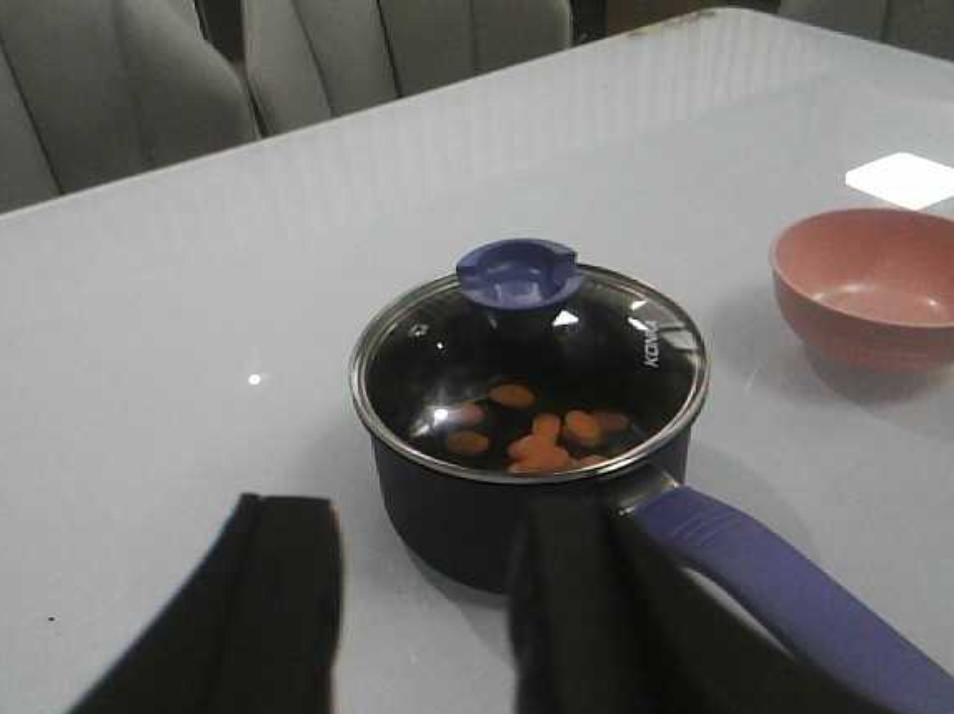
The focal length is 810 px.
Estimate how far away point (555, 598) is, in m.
0.096
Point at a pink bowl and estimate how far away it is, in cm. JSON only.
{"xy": [863, 275], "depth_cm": 54.4}
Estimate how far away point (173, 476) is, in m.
0.489
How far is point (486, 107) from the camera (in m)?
0.908
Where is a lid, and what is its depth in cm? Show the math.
Location: (493, 370)
Opposite edges: (352, 361), (705, 361)
Size in pixels = 705 - 352 = 353 px
Real size ~ 17.1 cm
Depth = focal length * real size / size in pixels = 810 * 17.1 / 353 = 39.2 cm
